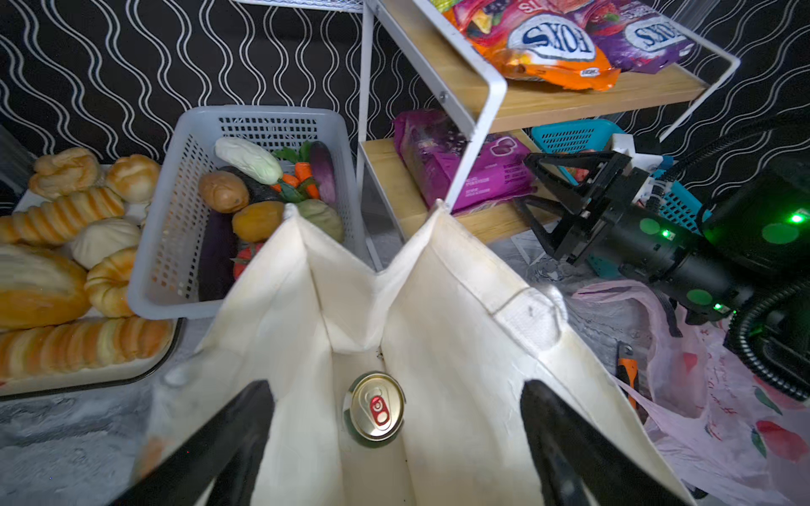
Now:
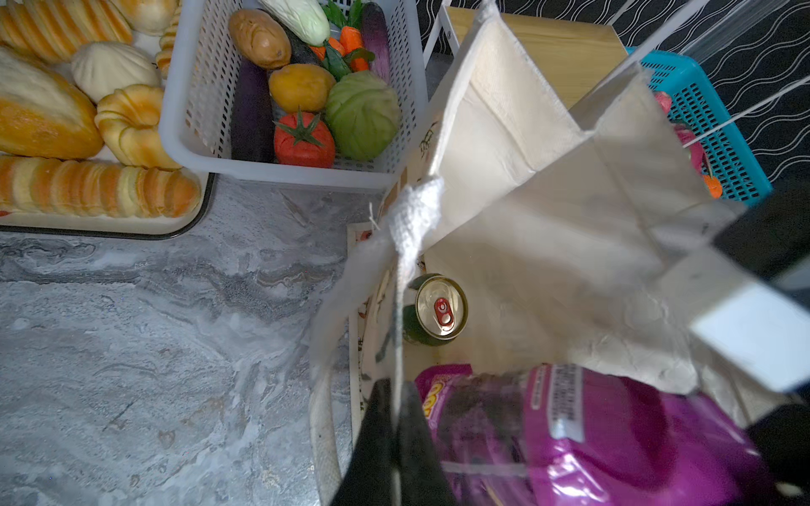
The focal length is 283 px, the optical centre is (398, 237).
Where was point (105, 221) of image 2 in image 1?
[86, 373]
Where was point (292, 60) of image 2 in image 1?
[252, 200]
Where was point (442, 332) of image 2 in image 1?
[378, 432]
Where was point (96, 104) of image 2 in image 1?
[88, 272]
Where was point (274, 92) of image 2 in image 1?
[235, 230]
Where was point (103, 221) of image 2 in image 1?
[84, 374]
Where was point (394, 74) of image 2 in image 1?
[339, 193]
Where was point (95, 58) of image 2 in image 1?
[89, 236]
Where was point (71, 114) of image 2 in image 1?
[65, 286]
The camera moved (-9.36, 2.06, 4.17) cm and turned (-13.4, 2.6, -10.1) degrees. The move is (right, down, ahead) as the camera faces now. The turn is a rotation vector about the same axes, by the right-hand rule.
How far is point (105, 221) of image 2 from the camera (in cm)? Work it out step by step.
Same point in image 1: (86, 373)
Lens distortion: small
Without the rotation = (86, 373) rotated by (13.4, -2.6, 10.1) degrees = (63, 248)
Parallax in x = 63 - 105 = -42 px
Pixels from centre = 63 - 398 = -335 px
Depth = (focal length * move right - pixels from centre * move ahead) / parallax = (283 * (-9.36) - (-335) * 4.17) / (-42) = (-2648.88 - (-1396.95)) / (-42) = -1251.93 / (-42) = 29.8 cm
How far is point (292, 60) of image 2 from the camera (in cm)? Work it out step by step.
Same point in image 1: (252, 200)
Lens distortion: small, but non-square pixels can throw off triangulation
Estimated depth: about 39.2 cm
